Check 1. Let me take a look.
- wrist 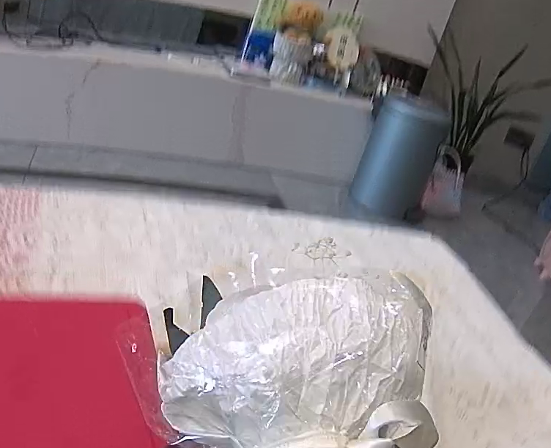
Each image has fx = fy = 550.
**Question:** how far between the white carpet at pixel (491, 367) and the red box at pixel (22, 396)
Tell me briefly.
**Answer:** Best guess: 0.45 m.

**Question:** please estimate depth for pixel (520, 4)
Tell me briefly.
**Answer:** 1.96 m or so.

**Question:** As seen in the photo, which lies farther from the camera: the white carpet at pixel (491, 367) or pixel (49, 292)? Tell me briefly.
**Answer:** The white carpet at pixel (491, 367), it's more distant.

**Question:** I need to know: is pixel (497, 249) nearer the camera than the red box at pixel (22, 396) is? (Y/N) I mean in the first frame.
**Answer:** N

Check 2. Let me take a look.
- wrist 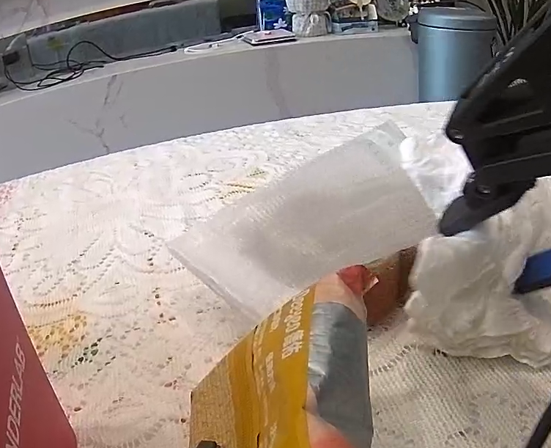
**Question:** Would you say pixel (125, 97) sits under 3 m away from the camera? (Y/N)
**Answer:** Y

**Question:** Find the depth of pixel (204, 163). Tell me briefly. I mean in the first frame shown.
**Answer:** Looks like 1.76 m.

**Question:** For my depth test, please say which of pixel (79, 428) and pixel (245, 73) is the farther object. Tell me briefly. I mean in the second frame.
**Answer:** Farther: pixel (245, 73)

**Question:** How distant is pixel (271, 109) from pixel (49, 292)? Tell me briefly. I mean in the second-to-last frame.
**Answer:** The distance is about 1.39 m.

